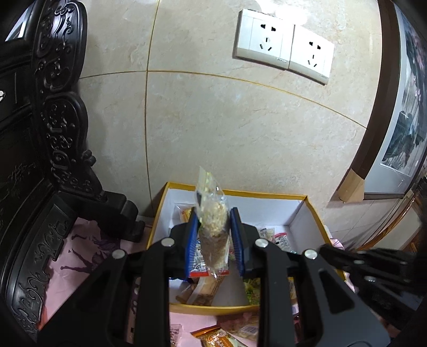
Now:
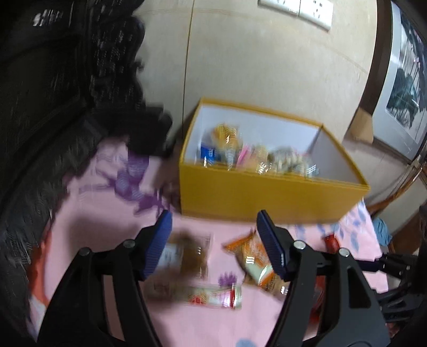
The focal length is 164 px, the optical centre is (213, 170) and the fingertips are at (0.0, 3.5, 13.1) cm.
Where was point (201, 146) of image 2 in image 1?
[171, 226]
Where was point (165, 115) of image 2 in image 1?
[129, 203]
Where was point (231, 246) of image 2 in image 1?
[197, 336]
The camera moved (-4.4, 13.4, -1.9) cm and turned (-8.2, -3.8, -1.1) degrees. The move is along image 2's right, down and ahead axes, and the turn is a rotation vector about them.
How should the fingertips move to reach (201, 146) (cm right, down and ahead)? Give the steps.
Match in image 1: (171, 226)
Lens distortion: too large to triangulate
Depth ≈ 36.6 cm
Right of the camera = (x - centre x) * depth / focal length = (201 - 213) * 36.6 / 164 = -2.7 cm
Down from the camera = (y - centre y) * depth / focal length = (146 - 170) * 36.6 / 164 = -5.4 cm
Offset = (right, down, depth) - fingertips = (-2.7, -5.4, 36.6) - (0.0, 3.5, 13.1) = (-2.7, -8.9, 23.5) cm
Would the fingertips close on that exact spot? no
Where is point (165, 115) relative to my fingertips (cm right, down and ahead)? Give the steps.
Match in image 1: (129, 203)
Lens distortion: too large to triangulate
Depth ≈ 31.0 cm
Right of the camera ≈ -9.6 cm
Down from the camera ≈ -11.2 cm
Offset = (right, down, depth) - fingertips = (-9.6, -11.2, 31.0) - (0.0, 3.5, 13.1) = (-9.6, -14.7, 17.9) cm
Would the fingertips close on that exact spot? no
